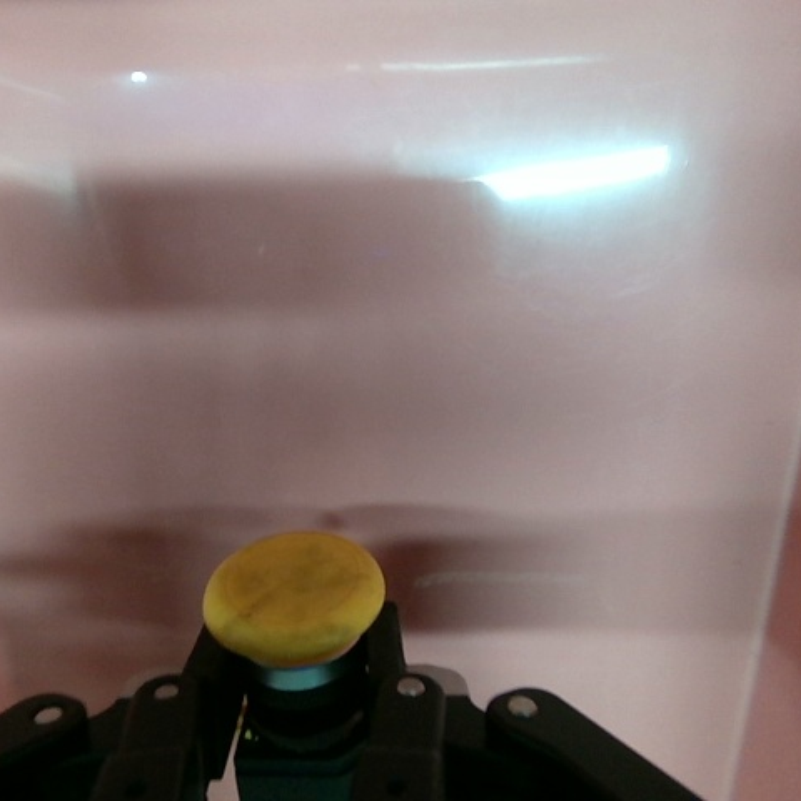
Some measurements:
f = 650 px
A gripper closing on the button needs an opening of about 38 mm.
